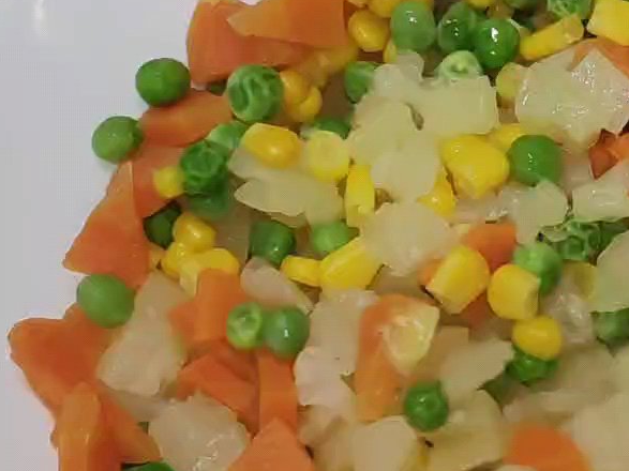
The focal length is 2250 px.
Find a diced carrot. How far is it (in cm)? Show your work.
Position in the image: (113, 233)
Edges: (106, 271), (126, 164)
Apparent size = √((126 - 106)² + (271 - 164)²) = 109 px
Real size ≈ 1.8 cm
Depth = focal length × real size / apparent size = 2250 × 1.8 / 109 = 37.2 cm
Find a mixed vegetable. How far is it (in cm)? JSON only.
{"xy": [497, 312], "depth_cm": 36.3}
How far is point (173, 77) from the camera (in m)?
0.38
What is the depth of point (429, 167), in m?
0.37
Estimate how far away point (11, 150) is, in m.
0.37
